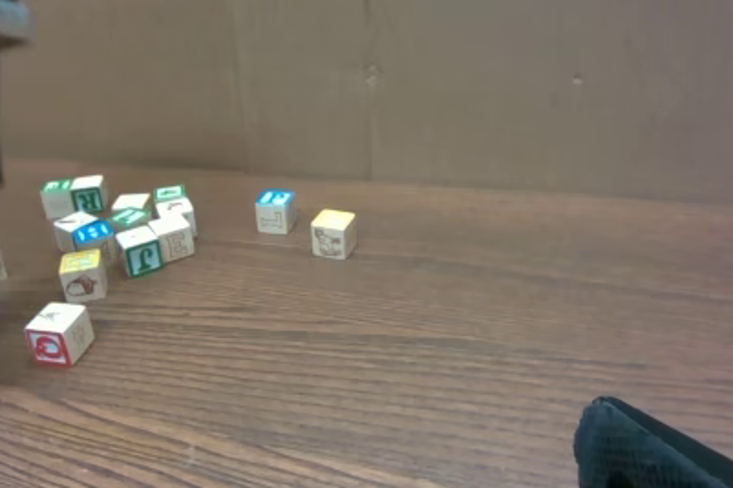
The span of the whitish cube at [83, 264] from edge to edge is 3.5 cm.
